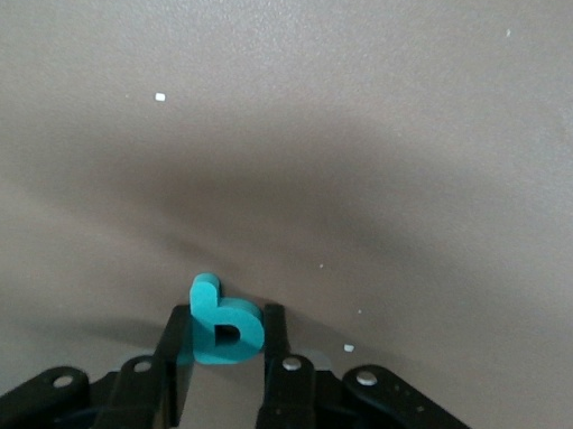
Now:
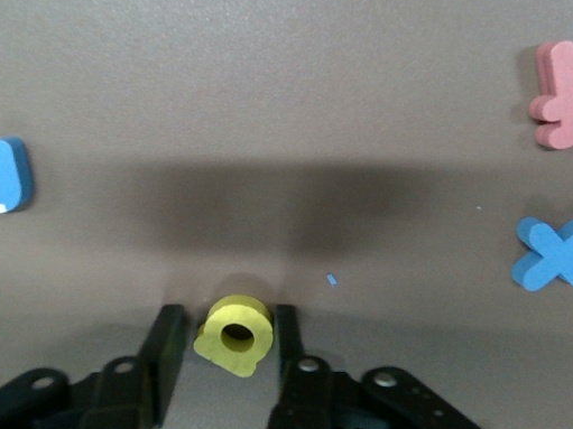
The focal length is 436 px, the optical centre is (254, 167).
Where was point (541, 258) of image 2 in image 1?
out of view
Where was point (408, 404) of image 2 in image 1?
on the gripper
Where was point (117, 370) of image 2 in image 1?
on the gripper
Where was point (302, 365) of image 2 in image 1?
on the gripper
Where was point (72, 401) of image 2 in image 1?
on the gripper
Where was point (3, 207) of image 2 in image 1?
out of view
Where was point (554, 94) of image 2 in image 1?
out of view
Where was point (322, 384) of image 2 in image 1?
on the gripper
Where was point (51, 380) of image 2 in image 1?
on the gripper
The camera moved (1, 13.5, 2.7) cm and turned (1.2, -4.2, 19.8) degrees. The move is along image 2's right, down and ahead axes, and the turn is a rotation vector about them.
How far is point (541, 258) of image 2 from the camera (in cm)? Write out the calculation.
In image 1: out of view, so can't triangulate
Depth by eye ≈ 14.3 cm
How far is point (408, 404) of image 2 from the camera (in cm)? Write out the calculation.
In image 1: it moves with the camera, so can't triangulate
Depth by eye ≈ 9.8 cm
